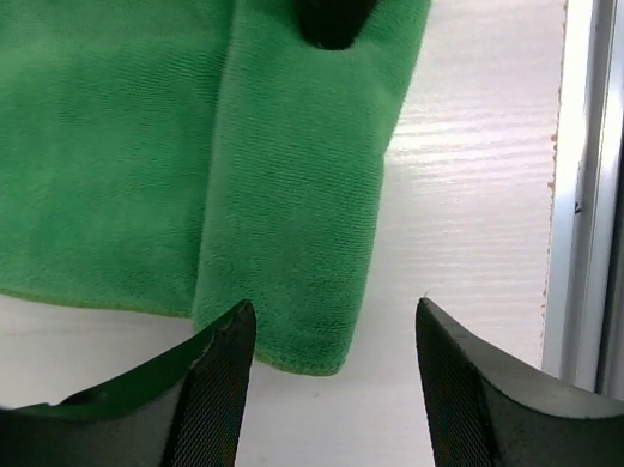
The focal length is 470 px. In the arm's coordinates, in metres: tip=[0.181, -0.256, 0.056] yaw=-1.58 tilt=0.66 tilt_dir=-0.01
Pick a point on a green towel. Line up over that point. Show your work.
Green towel: pixel (165, 156)
Going straight down, the gripper lands at: (334, 294)
Offset right in the picture: about -0.061 m
Offset up in the picture: about 0.048 m
Picture right, in the arm's axes = (cos(yaw), sin(yaw)) = (cos(-1.58), sin(-1.58)) = (-0.009, -1.000)
Picture up, in the arm's axes = (-sin(yaw), cos(yaw)) = (1.000, -0.009)
Move = offset right * picture right + offset up * picture up = -0.061 * (-0.009, -1.000) + 0.048 * (1.000, -0.009) = (0.049, 0.061) m
Goal = tip + move = (0.181, -0.256) + (0.049, 0.061) = (0.230, -0.195) m
Distance to move = sqrt(0.049^2 + 0.061^2) = 0.078 m
Lined up already (within 0.02 m)? 0.078 >= 0.02, so no
